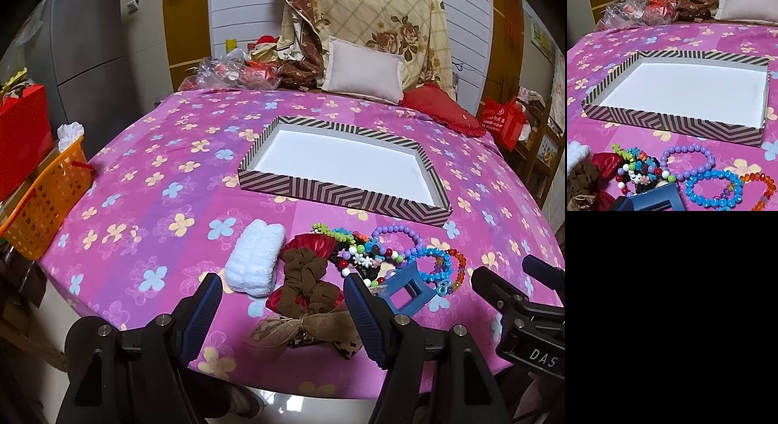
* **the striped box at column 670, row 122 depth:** 290 mm.
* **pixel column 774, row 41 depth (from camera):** 552 mm.
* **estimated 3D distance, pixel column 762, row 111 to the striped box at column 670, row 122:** 151 mm.
